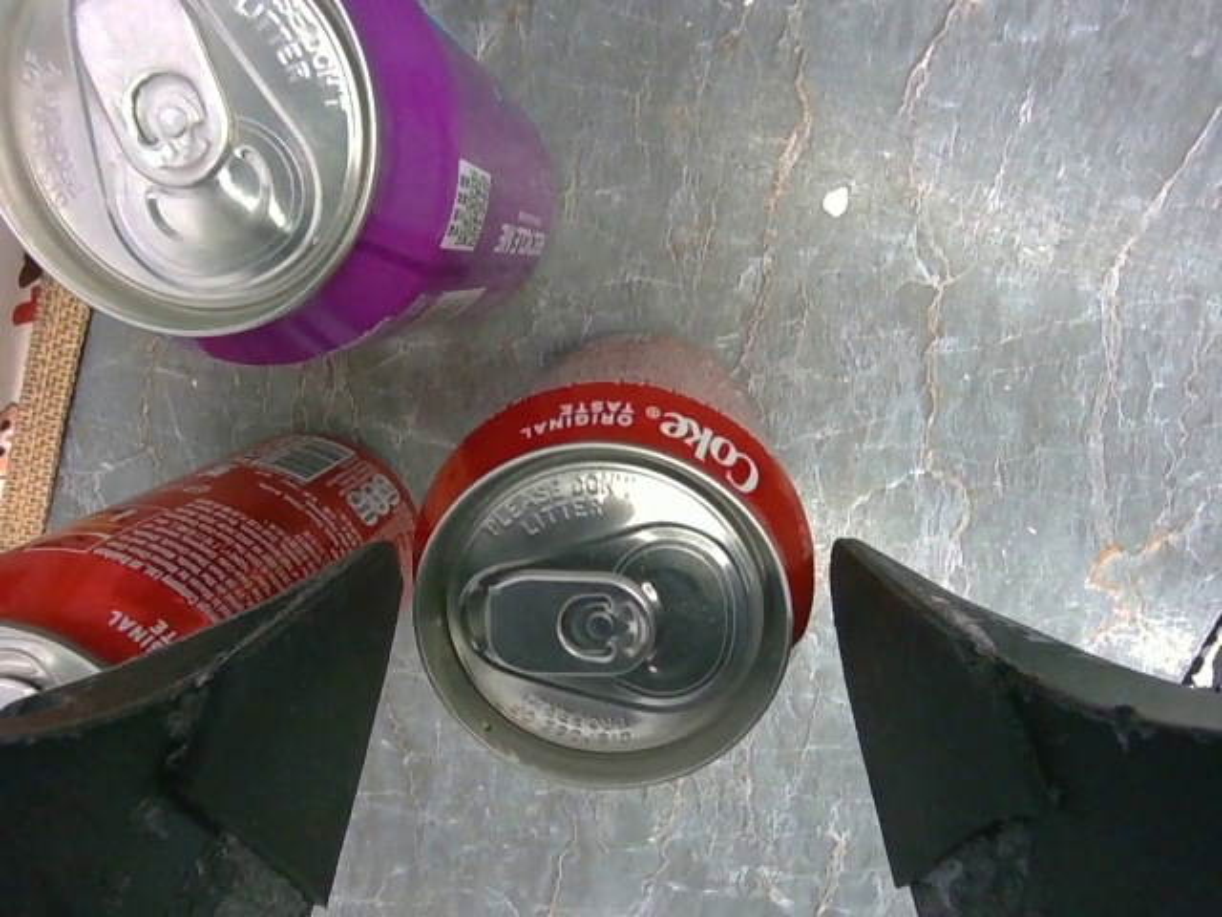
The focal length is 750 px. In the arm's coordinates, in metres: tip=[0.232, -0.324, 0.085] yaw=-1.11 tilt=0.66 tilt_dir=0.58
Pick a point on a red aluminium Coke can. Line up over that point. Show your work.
Red aluminium Coke can: at (611, 619)
Going straight down, the gripper lands at: (610, 553)
Gap right in the picture ~ 0.004 m
Gap up in the picture ~ 0.007 m (as if seen from straight overhead; perspective puts the point's pixel below the landing spot)
Picture right, in the arm's axes = (cos(yaw), sin(yaw)) = (cos(-1.11), sin(-1.11)) = (0.445, -0.896)
Picture up, in the arm's axes = (-sin(yaw), cos(yaw)) = (0.896, 0.445)
Move = gap right * picture right + gap up * picture up = 0.004 * (0.445, -0.896) + 0.007 * (0.896, 0.445) = (0.008, 0.000) m
Goal = tip + move = (0.232, -0.324) + (0.008, 0.000) = (0.240, -0.324) m
Length of the move = sqrt(0.008**2 + 0.000**2) = 0.008 m
Lined up before moving (within 0.02 m)? 0.008 < 0.02, so yes
